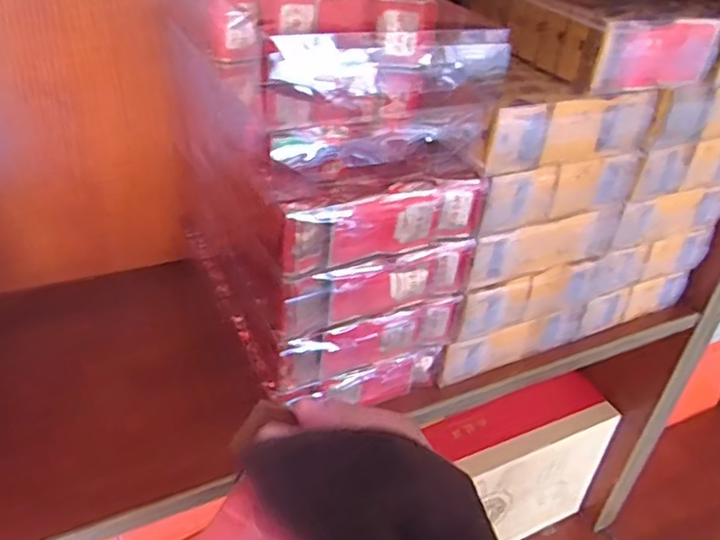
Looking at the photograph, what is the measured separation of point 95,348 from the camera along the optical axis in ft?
2.153

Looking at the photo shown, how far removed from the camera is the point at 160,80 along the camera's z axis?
23.14 inches

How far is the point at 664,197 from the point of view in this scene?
0.600m

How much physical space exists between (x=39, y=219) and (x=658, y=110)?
0.592 metres

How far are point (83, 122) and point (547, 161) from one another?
16.63 inches

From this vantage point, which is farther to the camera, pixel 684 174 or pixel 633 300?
pixel 633 300

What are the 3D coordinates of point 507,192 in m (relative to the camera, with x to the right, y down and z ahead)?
(0.117, -0.062, 0.487)

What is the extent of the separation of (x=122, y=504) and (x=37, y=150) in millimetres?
331

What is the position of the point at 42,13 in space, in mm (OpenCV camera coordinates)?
(-268, -217, 512)

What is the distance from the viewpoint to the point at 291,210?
1.336 ft

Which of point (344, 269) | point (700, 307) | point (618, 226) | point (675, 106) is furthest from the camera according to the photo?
point (700, 307)

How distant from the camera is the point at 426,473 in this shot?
0.253 metres

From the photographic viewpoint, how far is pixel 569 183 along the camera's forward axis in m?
0.523

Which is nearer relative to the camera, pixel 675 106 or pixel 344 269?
pixel 344 269

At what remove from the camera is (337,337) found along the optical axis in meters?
0.494

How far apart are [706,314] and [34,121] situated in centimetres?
76.5

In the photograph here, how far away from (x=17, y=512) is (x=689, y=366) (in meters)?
0.768

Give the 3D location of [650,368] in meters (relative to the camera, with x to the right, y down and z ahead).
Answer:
(0.382, 0.129, 0.822)

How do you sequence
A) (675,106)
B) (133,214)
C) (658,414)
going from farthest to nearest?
(658,414) > (133,214) > (675,106)

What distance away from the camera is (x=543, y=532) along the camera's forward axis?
3.222 ft

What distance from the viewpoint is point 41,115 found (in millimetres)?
564

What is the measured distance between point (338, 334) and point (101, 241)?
314mm

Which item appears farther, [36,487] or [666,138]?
[666,138]
